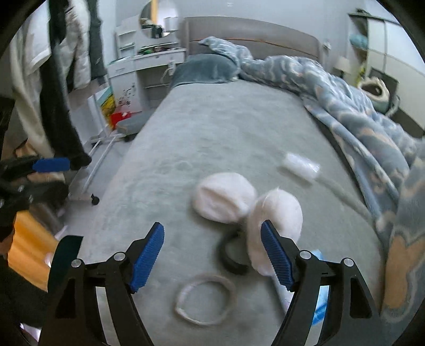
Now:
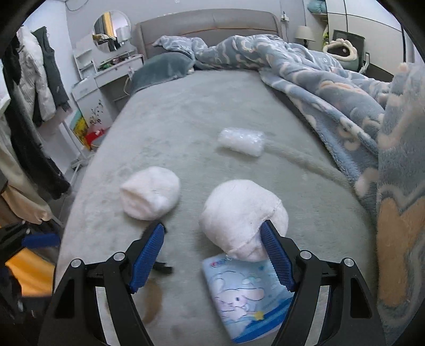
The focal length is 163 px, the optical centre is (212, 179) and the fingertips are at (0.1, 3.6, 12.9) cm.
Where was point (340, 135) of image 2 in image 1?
[372, 180]
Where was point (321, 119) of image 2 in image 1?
[359, 162]
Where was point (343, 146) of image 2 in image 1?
[373, 190]
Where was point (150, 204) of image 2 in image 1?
[238, 209]
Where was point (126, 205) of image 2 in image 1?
[203, 205]
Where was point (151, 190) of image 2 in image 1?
[239, 196]
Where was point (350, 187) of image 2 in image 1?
[372, 222]
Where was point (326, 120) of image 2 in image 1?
[363, 164]
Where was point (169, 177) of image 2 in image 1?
[250, 186]
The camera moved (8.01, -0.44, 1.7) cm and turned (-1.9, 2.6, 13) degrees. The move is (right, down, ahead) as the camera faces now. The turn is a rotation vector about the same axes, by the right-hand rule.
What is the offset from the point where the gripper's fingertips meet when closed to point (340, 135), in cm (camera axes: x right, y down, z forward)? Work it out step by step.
In image 1: (372, 180)
Lens distortion: too large to triangulate
Depth ≈ 17.9 cm
Right of the camera ≈ 19.0 cm
Down from the camera ≈ -6.4 cm
From the fingertips = (right, down, depth) - fingertips = (19.0, -6.4, 17.9) - (0.1, 3.6, 12.9) = (18.9, -10.0, 5.0) cm
Between the fingers? no
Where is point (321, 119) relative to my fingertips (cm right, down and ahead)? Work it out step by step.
In image 1: (359, 162)
Lens distortion: too large to triangulate
Depth ≈ 21.4 cm
Right of the camera ≈ 18.1 cm
Down from the camera ≈ -10.0 cm
From the fingertips = (right, down, depth) - fingertips = (18.1, -10.0, 21.4) - (0.1, 3.6, 12.9) = (18.0, -13.6, 8.5) cm
Between the fingers? no
